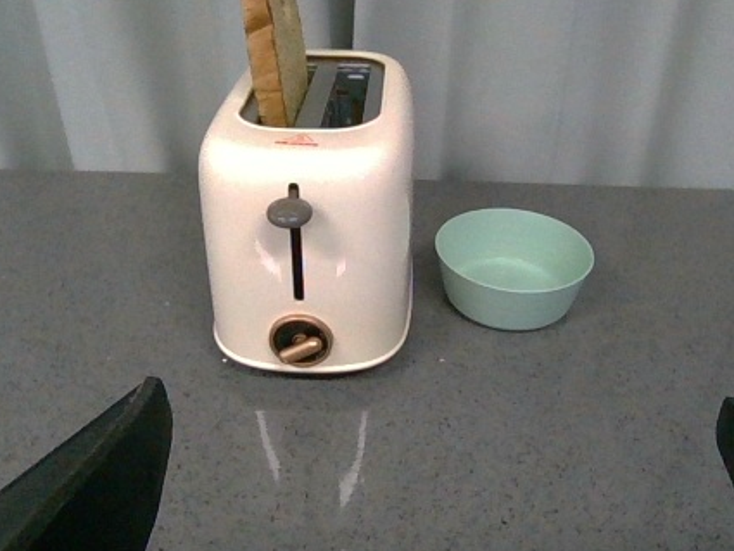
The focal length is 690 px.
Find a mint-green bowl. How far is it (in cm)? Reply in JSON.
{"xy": [513, 265], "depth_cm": 58.0}
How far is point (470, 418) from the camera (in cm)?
43.3
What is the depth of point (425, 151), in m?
0.729
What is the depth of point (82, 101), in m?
0.685
